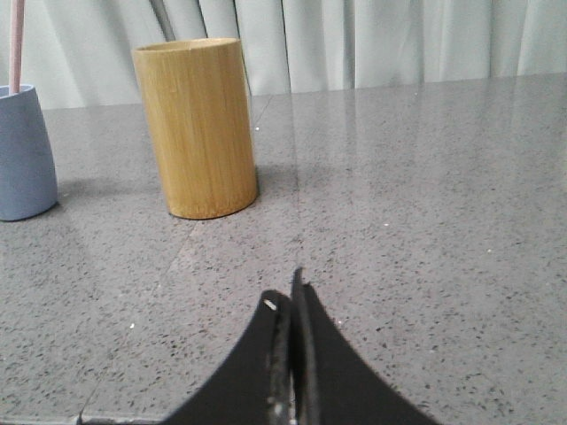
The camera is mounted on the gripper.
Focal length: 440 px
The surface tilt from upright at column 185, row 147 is 1 degree.
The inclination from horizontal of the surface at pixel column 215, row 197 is 89 degrees.
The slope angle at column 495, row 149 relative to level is 0 degrees.
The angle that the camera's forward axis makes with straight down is 63 degrees.
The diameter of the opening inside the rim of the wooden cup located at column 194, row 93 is 0.077 m.
